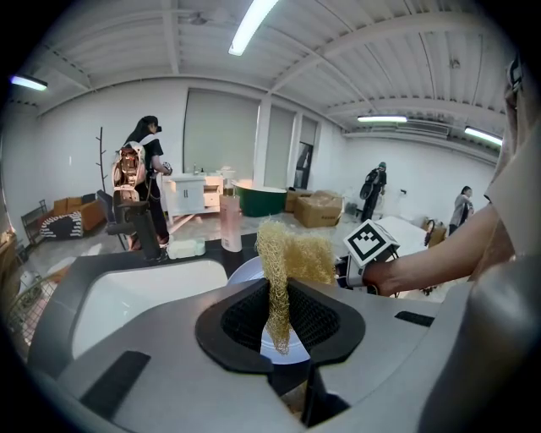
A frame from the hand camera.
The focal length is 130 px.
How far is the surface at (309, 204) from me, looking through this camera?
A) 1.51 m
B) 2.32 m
B)
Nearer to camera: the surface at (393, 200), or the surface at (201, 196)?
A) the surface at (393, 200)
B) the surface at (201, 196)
B)
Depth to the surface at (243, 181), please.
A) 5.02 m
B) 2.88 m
B)
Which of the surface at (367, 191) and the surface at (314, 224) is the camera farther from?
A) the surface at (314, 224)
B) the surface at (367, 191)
B)
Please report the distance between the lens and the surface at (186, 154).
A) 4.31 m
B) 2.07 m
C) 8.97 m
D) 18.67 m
B)
